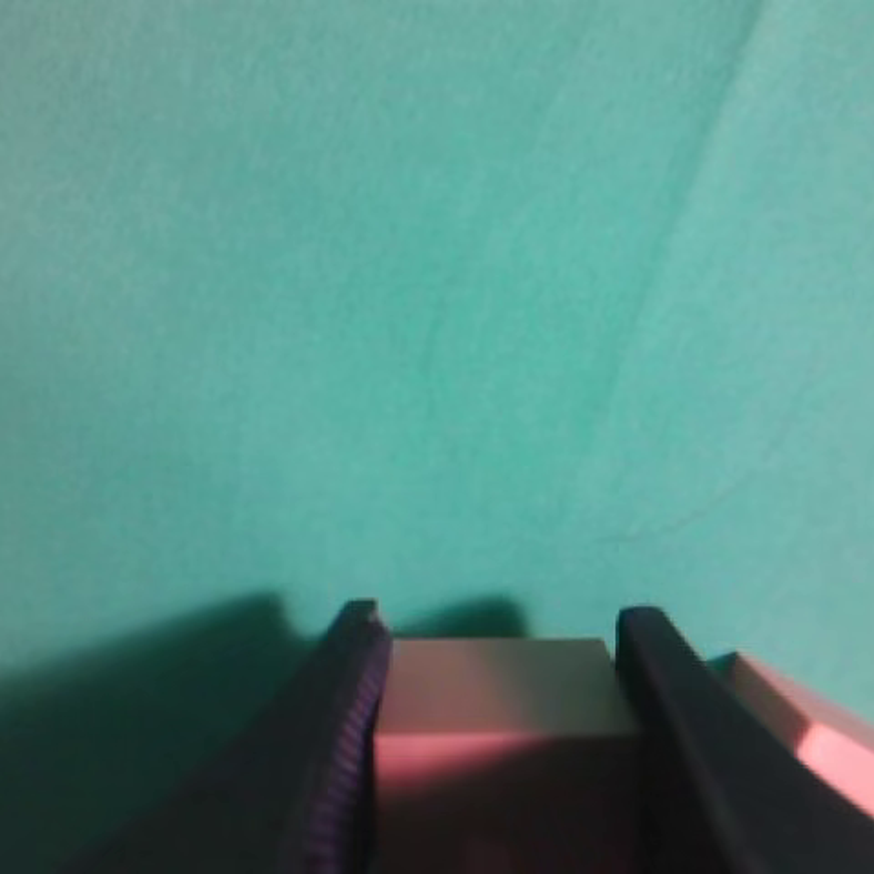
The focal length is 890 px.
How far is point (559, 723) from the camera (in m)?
0.100
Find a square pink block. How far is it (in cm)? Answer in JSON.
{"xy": [505, 738], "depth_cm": 9.8}
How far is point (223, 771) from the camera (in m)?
0.078
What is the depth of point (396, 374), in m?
0.140
